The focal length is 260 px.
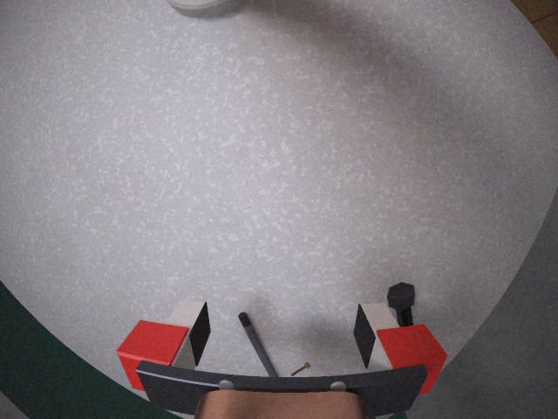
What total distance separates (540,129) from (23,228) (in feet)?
2.21

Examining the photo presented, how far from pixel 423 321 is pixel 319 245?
0.16m

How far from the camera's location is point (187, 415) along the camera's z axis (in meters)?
0.29

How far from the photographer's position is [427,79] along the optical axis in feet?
0.62

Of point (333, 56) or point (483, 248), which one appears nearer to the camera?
point (333, 56)

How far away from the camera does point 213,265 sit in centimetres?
23.1

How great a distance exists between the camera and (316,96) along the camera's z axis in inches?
7.80

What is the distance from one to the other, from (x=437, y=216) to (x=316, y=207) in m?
0.12

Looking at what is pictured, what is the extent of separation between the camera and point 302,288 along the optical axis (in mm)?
234

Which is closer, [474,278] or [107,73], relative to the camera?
[107,73]

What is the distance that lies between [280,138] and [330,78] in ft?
0.22

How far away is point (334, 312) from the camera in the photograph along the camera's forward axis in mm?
239

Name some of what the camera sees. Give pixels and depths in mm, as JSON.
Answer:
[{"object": "pen", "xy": [257, 344], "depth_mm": 240}, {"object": "bolt", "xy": [306, 366], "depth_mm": 248}]

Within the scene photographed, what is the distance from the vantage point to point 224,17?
0.18 metres

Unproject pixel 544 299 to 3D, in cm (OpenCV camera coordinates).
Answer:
(59.1, 20.1, 33.9)

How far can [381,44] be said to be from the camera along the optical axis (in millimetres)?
185

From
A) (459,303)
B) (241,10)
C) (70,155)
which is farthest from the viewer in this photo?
(459,303)

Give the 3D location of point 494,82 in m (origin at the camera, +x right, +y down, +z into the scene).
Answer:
(0.227, -0.133, 0.185)
